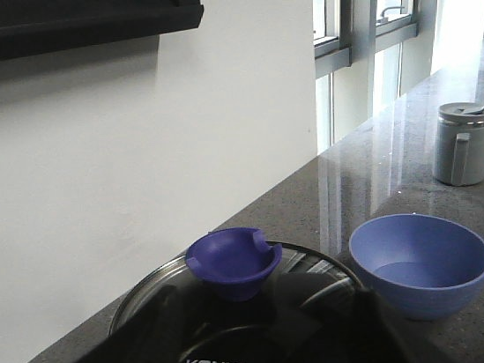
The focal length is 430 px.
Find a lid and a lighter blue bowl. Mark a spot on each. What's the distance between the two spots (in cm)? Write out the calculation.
Lid: pixel (457, 112), depth ≈ 72.1 cm
Lighter blue bowl: pixel (425, 263), depth ≈ 53.4 cm
Offset across the image ≈ 25.0 cm
Depth offset = 72.1 - 53.4 = 18.7 cm
Total distance = √(offset across the image² + depth offset²) = √(25.0² + 18.7²) = 31.2 cm
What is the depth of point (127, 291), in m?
0.545
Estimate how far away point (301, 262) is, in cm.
33.1
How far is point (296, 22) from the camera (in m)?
0.746
